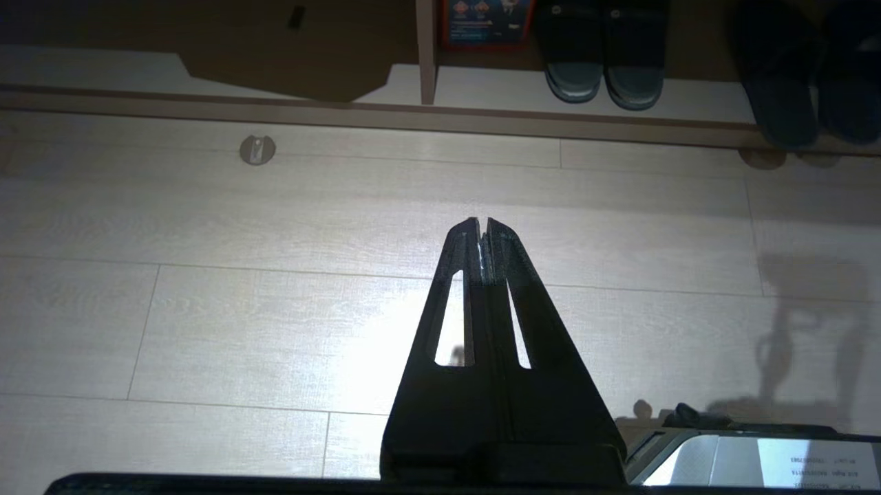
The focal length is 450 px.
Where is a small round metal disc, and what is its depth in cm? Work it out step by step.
Location: (258, 146)
Endpoints: (240, 150), (275, 150)
Apparent size = 275 - 240 = 35 px
True size ≈ 5.8 cm
Distance from the camera = focal length × true size / apparent size = 450 × 5.8 / 35 = 74.6 cm
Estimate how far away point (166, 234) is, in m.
0.70
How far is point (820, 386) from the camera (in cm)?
64.6
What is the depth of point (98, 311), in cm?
66.8
